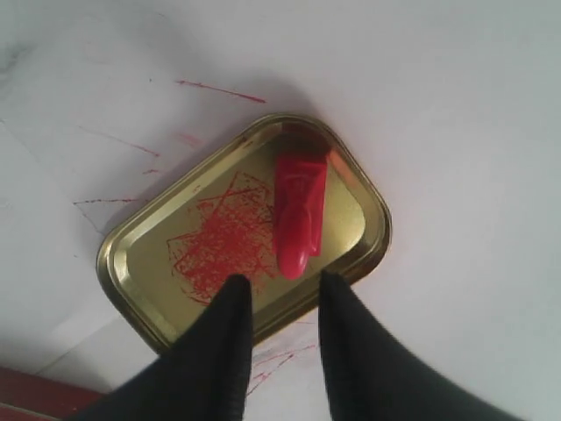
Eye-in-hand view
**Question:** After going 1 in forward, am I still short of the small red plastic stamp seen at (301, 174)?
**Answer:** yes

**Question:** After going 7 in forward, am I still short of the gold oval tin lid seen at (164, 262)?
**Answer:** no

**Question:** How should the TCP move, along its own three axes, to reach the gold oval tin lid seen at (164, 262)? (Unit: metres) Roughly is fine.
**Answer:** left: 0.06 m, then down: 0.04 m, then forward: 0.09 m

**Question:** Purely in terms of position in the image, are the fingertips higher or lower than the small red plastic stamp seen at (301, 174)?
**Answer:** lower

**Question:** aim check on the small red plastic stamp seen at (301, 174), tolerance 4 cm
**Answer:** yes

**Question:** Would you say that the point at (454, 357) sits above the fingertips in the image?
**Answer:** no

